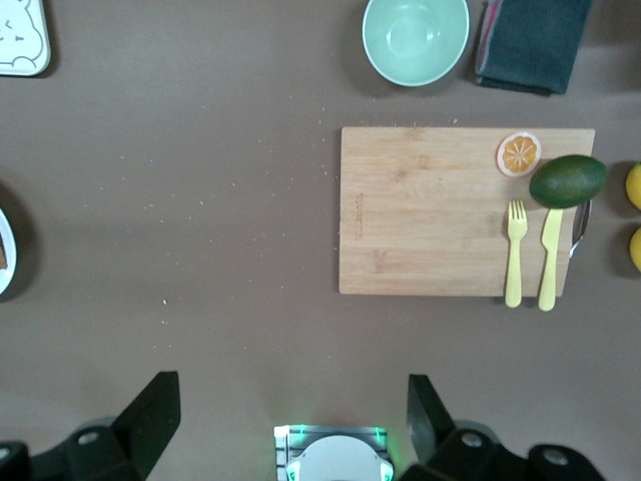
> Can you tell how far the green bowl is from the camera?
[a] 18.6 in
[b] 4.6 in
[c] 9.3 in
a
> To pick up the orange slice, how wide is it across?
[a] 3.6 in
[b] 2.2 in
b
> Tell me how far into the scene the orange slice sits, measured from the camera.
[a] 19.7 in
[b] 12.7 in
[c] 47.3 in
[d] 30.5 in
a
> How far off is the cutting board seen at (x=426, y=194) from the orange slice seen at (x=519, y=150)?
[a] 5.1 in
[b] 3.0 in
[c] 1.8 in
a
> How far does the camera sit from the cutting board?
[a] 42.3 in
[b] 20.7 in
b
